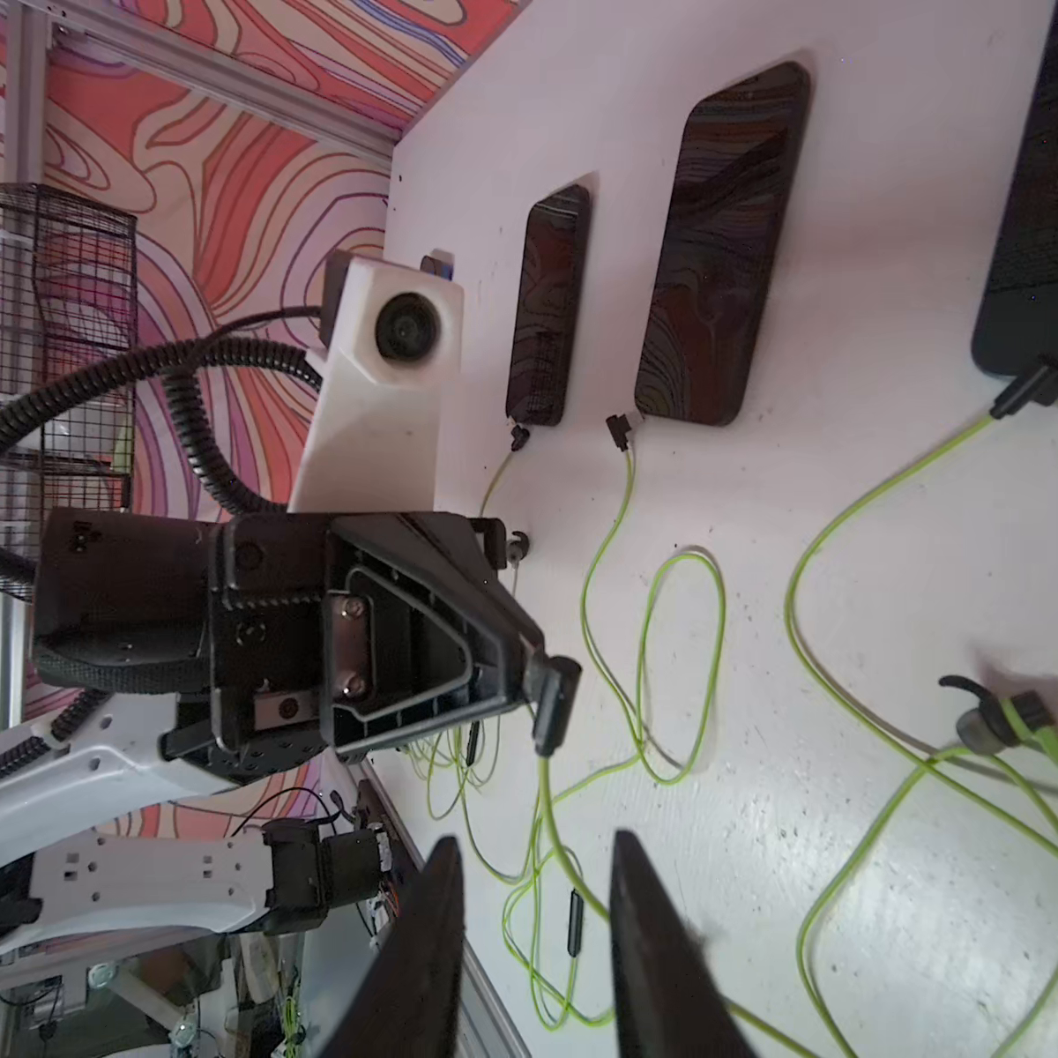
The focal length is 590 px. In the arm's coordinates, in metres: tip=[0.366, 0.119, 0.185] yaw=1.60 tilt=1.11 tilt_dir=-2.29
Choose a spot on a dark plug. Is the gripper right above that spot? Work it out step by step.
Dark plug: at (554, 700)
Spot straight below the gripper: (542, 866)
Gap right in the image ≈ -0.018 m (measured parallel to the ground, though from here the point appears right of the landing spot)
Gap up in the image ≈ 0.023 m
Image right, in the arm's axes = (cos(yaw), sin(yaw)) = (cos(1.60), sin(1.60)) = (-0.029, 1.000)
Image up, in the arm's axes = (-sin(yaw), cos(yaw)) = (-1.000, -0.029)
Move = gap right · image right + gap up · image up = -0.018 · (-0.029, 1.000) + 0.023 · (-1.000, -0.029) = (-0.022, -0.019) m
New position = tip + move = (0.366, 0.119) + (-0.022, -0.019) = (0.344, 0.100) m
Length of the move = √((-0.022)² + (-0.019)²) = 0.029 m
Lined up (within 0.02 m)? 0.029 ≥ 0.02, so no
